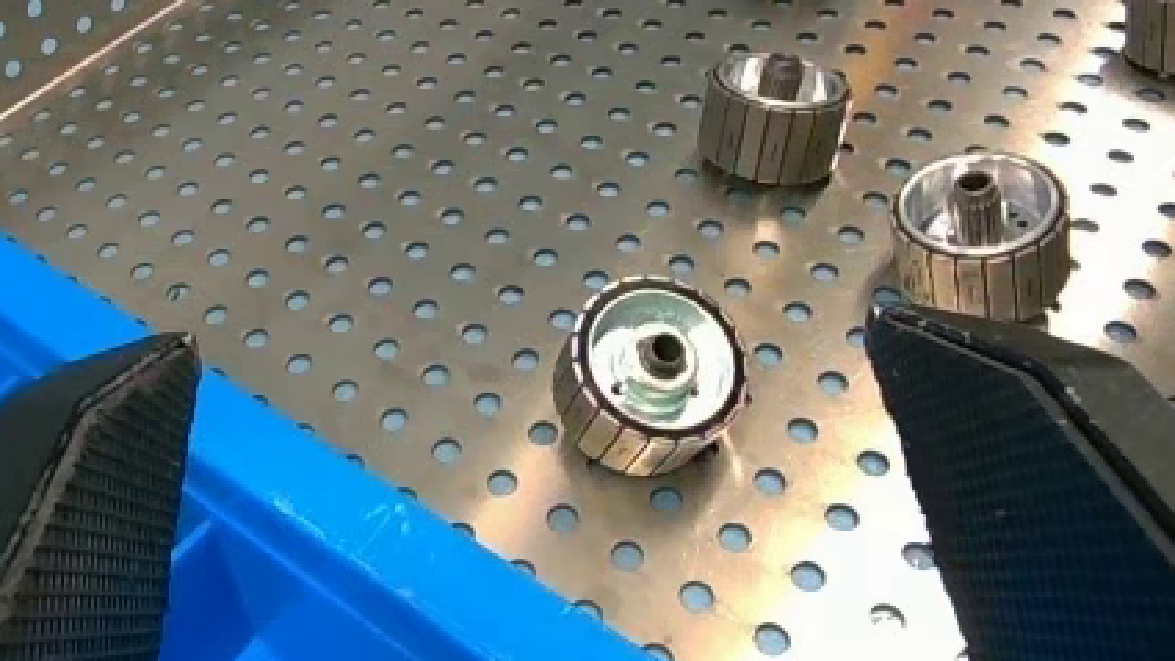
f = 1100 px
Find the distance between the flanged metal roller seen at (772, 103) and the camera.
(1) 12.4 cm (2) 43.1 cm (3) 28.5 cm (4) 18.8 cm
3

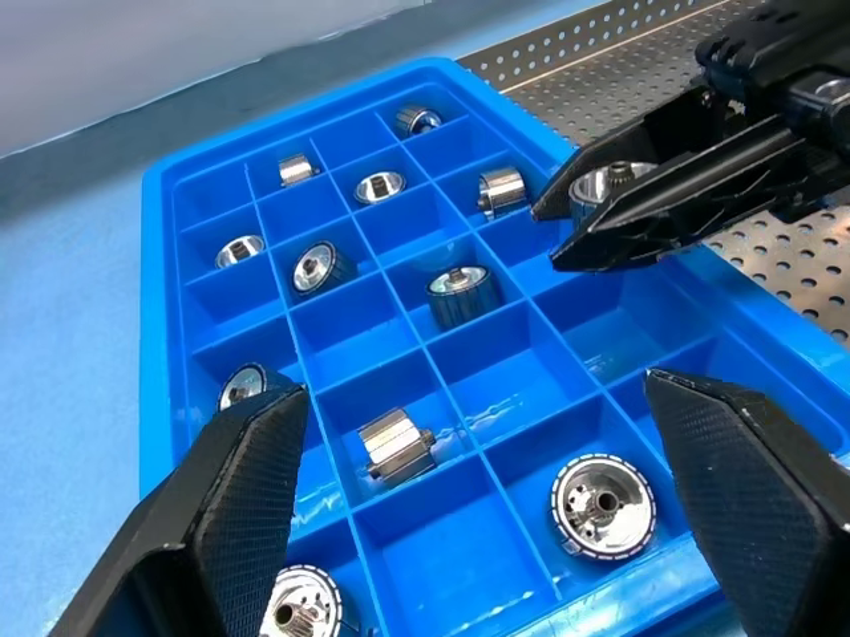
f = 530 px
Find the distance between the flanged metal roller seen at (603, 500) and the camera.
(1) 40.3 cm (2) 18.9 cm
2

